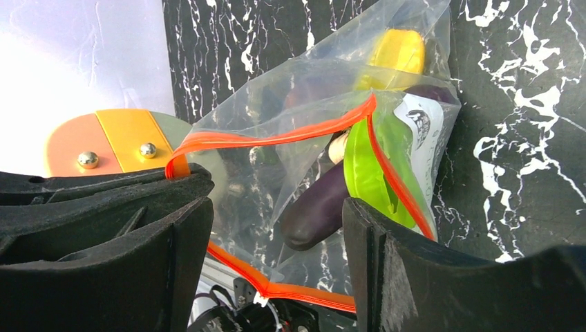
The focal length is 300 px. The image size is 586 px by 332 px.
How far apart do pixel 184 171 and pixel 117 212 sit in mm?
37

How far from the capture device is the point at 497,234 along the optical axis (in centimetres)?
26.1

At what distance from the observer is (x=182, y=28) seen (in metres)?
0.57

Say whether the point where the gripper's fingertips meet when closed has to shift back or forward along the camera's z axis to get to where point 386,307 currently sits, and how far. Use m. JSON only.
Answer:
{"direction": "back", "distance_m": 0.066}

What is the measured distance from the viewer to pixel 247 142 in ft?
0.47

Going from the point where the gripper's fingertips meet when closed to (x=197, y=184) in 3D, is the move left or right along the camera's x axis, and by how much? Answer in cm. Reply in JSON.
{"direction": "left", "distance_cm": 4.3}

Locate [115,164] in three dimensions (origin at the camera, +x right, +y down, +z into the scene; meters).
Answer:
(-0.235, -0.005, 0.392)

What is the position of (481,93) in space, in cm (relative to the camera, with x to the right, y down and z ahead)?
(16.1, -6.5, 25.5)

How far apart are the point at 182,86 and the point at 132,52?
0.13 metres

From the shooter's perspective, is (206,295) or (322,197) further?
(206,295)

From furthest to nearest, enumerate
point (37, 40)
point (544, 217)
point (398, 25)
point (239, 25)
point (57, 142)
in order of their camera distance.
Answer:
point (37, 40)
point (239, 25)
point (57, 142)
point (398, 25)
point (544, 217)

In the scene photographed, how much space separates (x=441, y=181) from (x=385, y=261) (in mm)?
234

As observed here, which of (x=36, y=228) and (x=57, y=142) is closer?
(x=36, y=228)

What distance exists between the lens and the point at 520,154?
24.2 centimetres

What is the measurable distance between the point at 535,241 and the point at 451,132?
111mm

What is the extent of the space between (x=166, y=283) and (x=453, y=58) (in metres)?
0.28

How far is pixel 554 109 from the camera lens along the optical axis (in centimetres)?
22.4

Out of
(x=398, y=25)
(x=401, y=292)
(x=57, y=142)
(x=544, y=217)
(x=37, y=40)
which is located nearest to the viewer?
(x=401, y=292)

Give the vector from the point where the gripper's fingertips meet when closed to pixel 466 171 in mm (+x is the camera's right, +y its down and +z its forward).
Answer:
(166, -15, 121)

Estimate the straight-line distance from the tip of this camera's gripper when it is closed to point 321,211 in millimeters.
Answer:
118

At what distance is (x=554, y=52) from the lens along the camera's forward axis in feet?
0.72

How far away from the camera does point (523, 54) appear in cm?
23.2

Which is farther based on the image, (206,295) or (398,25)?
(206,295)

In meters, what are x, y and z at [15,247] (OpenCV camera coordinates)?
(-0.114, 0.032, 0.122)

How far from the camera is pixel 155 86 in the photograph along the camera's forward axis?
25.27 inches

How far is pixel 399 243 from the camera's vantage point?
0.278 ft

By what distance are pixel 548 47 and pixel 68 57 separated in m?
0.68
